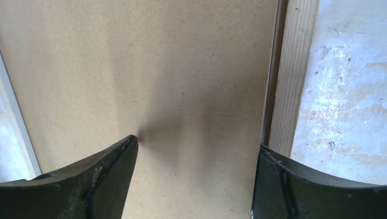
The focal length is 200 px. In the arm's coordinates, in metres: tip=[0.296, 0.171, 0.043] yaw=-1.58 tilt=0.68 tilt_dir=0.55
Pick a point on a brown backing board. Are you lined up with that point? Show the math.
Brown backing board: at (182, 68)
Where the gripper would land if it went straight down: (192, 133)
Error right in the image ≈ -0.008 m
Error up in the image ≈ 0.051 m
Image right, in the arm's axes = (cos(yaw), sin(yaw)) = (cos(-1.58), sin(-1.58)) = (-0.009, -1.000)
Image up, in the arm's axes = (-sin(yaw), cos(yaw)) = (1.000, -0.009)
Move = error right * image right + error up * image up = -0.008 * (-0.009, -1.000) + 0.051 * (1.000, -0.009) = (0.051, 0.008) m
Target = tip + move = (0.296, 0.171) + (0.051, 0.008) = (0.347, 0.179) m
Distance to move = sqrt(0.051^2 + 0.008^2) = 0.052 m
Lined up (within 0.02 m)? 0.052 >= 0.02, so no
